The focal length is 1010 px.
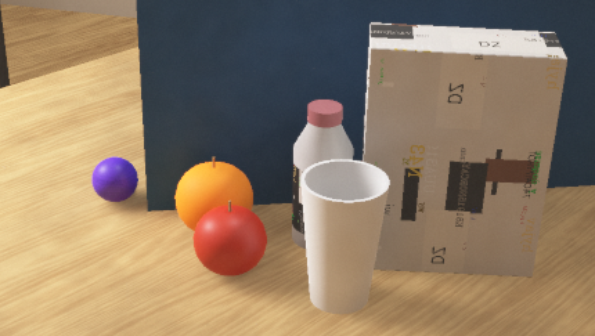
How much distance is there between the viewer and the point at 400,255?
2.864 feet

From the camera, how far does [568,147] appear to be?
1.00 m

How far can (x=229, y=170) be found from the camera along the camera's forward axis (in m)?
0.91

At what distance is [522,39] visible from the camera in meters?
0.81

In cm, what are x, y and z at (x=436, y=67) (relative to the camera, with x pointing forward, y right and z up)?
(78.8, 10.9, 8.0)

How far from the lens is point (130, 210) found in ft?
3.16

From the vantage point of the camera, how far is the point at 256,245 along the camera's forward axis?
84.7cm

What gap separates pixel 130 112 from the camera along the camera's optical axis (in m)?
1.15

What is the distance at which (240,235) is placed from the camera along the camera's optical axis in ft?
2.75

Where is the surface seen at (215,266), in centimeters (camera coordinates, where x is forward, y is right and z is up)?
(84.7, -6.8, -8.2)

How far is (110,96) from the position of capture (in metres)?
1.19

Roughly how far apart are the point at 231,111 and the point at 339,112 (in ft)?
0.38

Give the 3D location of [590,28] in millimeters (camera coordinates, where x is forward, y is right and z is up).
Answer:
(941, 277, 133)

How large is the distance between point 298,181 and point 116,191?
182 mm
